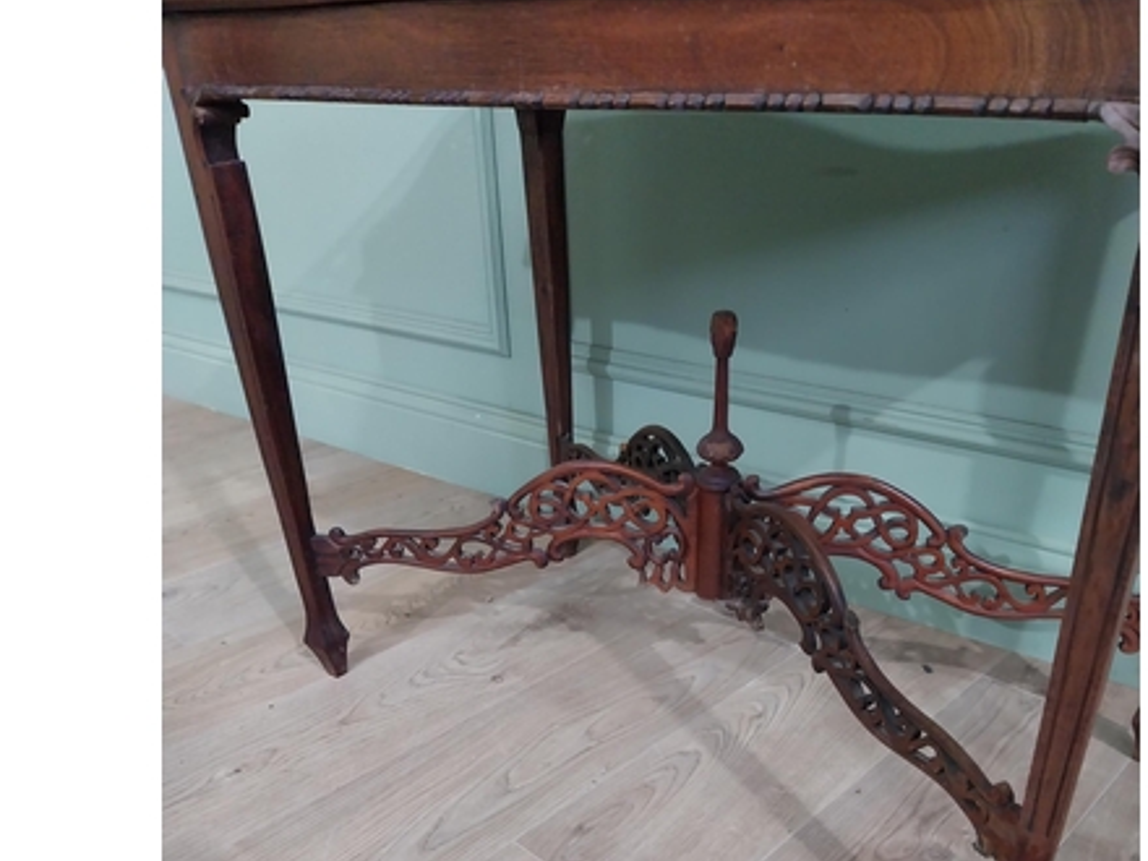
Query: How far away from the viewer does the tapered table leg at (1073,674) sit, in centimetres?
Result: Approximately 99.0 cm.
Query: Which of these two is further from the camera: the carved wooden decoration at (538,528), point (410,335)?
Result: Looks like point (410,335).
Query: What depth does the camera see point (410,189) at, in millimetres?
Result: It's 1850 mm away.
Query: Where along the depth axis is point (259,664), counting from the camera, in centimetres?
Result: It's about 155.1 cm away.
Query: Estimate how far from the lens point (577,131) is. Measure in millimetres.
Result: About 1620 mm from the camera.
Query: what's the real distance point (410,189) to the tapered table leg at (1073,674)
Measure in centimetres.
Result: Somewhere around 119.2 cm.
